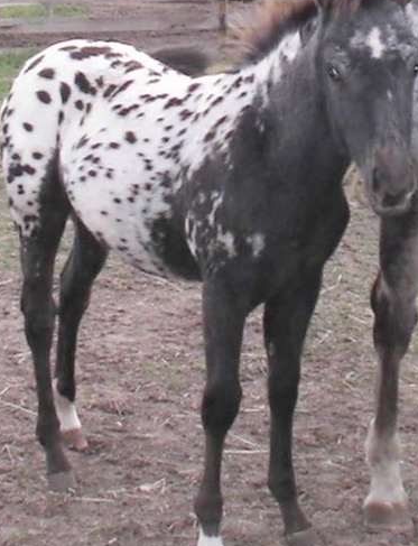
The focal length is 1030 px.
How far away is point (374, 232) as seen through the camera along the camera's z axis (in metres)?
6.12

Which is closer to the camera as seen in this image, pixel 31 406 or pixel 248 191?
pixel 248 191

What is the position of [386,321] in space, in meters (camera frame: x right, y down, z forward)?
(0.59, 0.16, 3.44)

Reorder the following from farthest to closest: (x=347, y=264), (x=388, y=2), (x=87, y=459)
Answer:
(x=347, y=264) > (x=87, y=459) > (x=388, y=2)

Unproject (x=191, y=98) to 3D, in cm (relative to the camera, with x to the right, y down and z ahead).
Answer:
(-6, -55, 322)

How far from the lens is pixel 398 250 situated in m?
3.32

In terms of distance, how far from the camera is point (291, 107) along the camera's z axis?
2794 mm

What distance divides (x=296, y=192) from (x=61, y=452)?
52.7 inches

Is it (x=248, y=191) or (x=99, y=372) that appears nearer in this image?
(x=248, y=191)

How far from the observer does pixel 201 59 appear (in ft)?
12.5

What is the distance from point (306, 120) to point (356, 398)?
1.71 meters

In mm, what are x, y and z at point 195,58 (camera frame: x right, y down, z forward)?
(-50, -802, 3833)

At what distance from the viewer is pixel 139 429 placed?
3888 mm

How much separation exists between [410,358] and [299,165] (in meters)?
2.01

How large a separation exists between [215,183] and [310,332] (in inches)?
78.2

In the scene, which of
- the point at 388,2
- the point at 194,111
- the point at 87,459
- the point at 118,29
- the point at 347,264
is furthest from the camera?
the point at 118,29

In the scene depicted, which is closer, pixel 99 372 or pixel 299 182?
pixel 299 182

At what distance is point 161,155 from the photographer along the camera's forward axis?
3146 millimetres

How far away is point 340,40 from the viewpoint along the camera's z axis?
2.54 meters

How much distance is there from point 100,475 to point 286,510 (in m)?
0.74

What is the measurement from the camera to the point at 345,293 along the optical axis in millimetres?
5214

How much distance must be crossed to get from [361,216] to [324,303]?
58.3 inches

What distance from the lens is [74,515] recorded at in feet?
10.9
